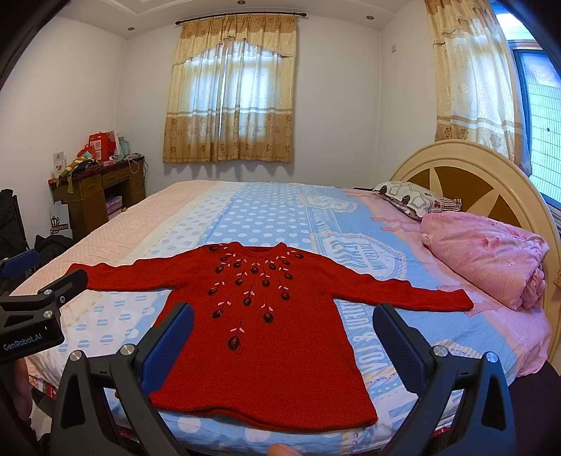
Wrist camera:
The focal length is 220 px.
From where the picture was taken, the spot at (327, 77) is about 1830mm away.
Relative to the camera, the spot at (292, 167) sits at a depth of 2293mm.
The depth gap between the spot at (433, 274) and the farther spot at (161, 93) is 1235mm.
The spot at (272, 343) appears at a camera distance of 326mm.
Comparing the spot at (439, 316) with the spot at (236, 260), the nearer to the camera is the spot at (439, 316).
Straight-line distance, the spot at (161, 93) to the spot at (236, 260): 2541mm.
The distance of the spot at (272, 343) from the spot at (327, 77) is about 2536mm.
